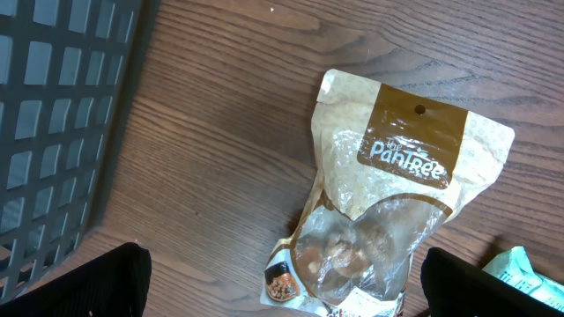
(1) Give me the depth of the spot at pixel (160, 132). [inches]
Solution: about 11.6 inches
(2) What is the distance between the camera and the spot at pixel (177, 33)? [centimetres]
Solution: about 27.3 centimetres
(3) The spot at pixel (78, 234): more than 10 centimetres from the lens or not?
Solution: yes
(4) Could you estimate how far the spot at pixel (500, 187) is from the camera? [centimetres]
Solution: about 24.2 centimetres
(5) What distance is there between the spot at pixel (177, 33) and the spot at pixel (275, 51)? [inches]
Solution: about 3.9 inches
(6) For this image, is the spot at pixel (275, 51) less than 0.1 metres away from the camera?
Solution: no
